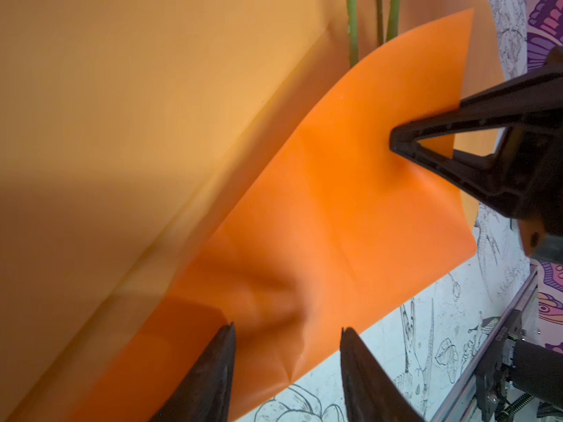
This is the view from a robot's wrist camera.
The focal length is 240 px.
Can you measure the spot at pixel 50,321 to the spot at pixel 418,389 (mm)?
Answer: ~272 mm
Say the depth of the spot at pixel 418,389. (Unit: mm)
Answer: ~217 mm
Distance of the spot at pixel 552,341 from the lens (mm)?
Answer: ~528 mm
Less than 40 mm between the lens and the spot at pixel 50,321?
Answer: no
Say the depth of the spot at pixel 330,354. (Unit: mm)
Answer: ~141 mm
